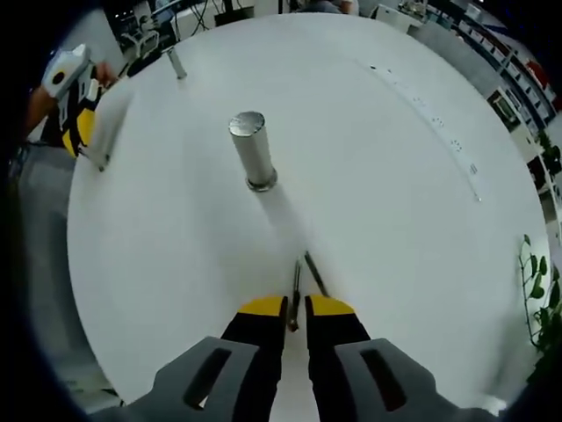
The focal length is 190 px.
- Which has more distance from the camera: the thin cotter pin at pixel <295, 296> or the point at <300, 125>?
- the point at <300, 125>
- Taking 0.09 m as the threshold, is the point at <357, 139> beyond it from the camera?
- yes
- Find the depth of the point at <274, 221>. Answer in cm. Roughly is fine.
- around 14 cm
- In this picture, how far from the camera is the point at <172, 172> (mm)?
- around 152 mm
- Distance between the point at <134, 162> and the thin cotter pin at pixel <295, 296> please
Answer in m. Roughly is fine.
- around 0.23 m
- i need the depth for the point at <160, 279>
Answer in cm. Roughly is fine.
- around 12 cm
